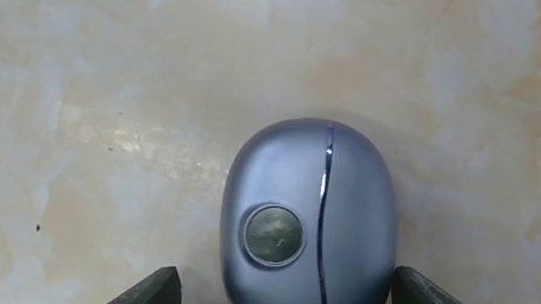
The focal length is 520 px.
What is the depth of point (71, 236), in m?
0.157
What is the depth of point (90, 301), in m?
0.157
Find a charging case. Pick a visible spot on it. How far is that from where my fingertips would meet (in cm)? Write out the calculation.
Where the fingertips would meet: pixel (286, 284), depth ≈ 14.9 cm
Charging case: pixel (310, 233), depth ≈ 13.0 cm
Forward = object depth − fingertip depth = 13.0 − 14.9 = -1.9 cm
Right of the fingertips ≈ 0.7 cm
Down from the fingertips ≈ -1.6 cm
Distance = √(forward² + right² + down²) = √((-1.9)² + 0.7² + (-1.6)²) = 2.6 cm
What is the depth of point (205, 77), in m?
0.158
